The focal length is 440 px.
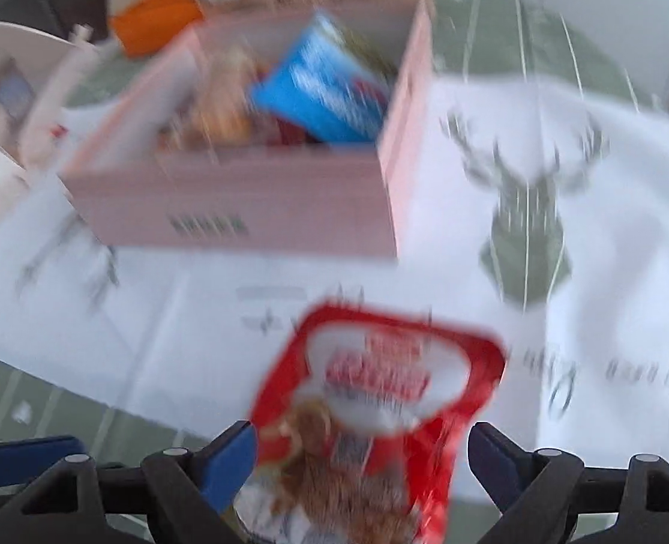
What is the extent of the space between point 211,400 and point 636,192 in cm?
26.5

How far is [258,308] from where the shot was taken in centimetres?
22.5

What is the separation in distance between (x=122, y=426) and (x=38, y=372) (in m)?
0.09

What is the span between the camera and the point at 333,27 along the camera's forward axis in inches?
10.54

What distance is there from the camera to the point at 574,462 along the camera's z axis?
7.9 cm

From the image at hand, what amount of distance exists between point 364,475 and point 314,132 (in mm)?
153

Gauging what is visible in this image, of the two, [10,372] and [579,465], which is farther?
[10,372]

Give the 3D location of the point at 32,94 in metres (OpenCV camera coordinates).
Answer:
(-0.438, -0.271, 0.507)

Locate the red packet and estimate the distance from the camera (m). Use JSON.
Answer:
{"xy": [386, 374], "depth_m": 0.171}

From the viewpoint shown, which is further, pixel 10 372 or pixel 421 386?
pixel 10 372

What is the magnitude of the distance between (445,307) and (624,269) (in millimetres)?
99

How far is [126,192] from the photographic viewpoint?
228mm

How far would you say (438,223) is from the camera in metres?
0.24

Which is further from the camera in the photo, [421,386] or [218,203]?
[218,203]

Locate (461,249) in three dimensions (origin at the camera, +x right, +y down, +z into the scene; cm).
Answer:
(6.4, -1.2, 22.3)

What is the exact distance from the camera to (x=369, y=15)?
0.30 meters

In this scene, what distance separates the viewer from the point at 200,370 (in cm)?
21.0

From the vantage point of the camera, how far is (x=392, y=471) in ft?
0.48

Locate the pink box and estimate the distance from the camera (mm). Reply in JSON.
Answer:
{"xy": [234, 207], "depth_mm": 219}
